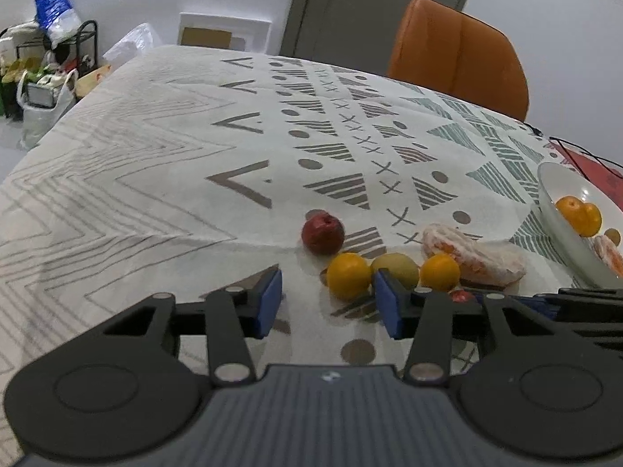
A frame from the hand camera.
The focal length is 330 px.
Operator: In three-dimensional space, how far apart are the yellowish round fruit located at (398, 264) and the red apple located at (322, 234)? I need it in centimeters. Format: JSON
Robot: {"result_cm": 4.6}
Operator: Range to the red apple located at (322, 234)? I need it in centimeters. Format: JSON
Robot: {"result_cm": 18.7}
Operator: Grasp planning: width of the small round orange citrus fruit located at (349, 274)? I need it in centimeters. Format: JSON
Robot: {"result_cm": 2.4}
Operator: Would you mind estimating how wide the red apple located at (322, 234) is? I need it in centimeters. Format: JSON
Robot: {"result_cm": 2.5}
